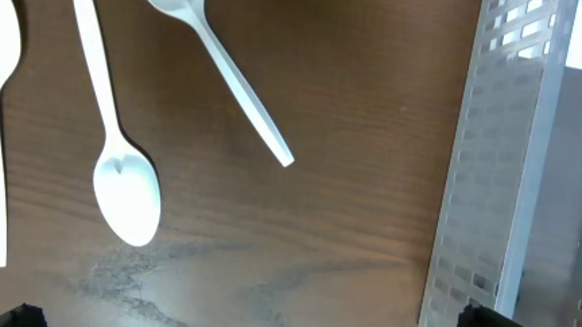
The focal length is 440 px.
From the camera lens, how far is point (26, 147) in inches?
9.53

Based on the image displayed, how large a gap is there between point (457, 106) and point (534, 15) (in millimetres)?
74

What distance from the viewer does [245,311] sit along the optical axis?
0.894 feet

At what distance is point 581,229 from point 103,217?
1.037ft

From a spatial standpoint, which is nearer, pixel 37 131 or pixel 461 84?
pixel 37 131

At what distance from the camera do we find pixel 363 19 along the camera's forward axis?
0.282m

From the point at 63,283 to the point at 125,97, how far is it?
118 millimetres

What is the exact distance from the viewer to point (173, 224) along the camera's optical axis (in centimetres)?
26.1

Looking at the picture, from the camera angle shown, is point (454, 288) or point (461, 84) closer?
point (454, 288)

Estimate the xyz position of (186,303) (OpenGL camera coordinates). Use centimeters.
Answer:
(-6.5, -8.7, -26.5)

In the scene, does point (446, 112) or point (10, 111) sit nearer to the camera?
point (10, 111)

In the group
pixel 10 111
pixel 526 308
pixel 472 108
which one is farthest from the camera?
pixel 526 308

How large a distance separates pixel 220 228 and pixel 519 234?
0.160 m

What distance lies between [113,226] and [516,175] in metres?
0.220

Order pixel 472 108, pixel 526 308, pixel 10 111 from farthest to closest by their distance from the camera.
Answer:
1. pixel 526 308
2. pixel 472 108
3. pixel 10 111

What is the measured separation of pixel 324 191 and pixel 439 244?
83mm

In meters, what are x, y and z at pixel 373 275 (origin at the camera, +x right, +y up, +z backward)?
(0.053, -0.073, -0.289)

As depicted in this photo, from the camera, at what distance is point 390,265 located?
0.291 m

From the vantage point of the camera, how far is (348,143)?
11.14 inches

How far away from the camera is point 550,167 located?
309mm

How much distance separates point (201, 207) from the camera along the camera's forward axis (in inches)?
10.42

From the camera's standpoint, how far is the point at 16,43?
0.236m

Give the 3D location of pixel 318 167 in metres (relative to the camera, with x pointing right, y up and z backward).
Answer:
(0.017, -0.003, -0.279)
